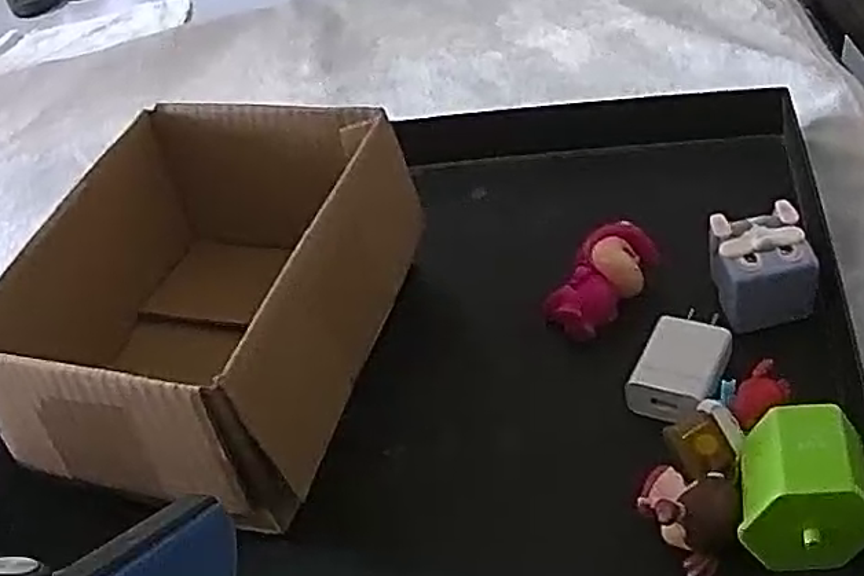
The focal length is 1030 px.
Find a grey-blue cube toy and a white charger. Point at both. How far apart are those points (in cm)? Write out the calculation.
Grey-blue cube toy: at (760, 271), depth ~ 45.5 cm
White charger: at (677, 371), depth ~ 44.0 cm
Gap across the image ~ 5.8 cm
Depth gap = 45.5 - 44.0 = 1.5 cm
Distance = sqrt(gap across the image**2 + depth gap**2) = sqrt(5.8**2 + 1.5**2) = 6.0 cm
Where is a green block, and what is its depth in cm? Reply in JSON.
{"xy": [809, 491], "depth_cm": 35.1}
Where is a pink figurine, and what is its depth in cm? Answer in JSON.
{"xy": [606, 277], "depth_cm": 48.0}
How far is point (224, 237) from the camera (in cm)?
55.0
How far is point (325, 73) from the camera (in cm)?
71.6
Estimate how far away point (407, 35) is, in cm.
74.0
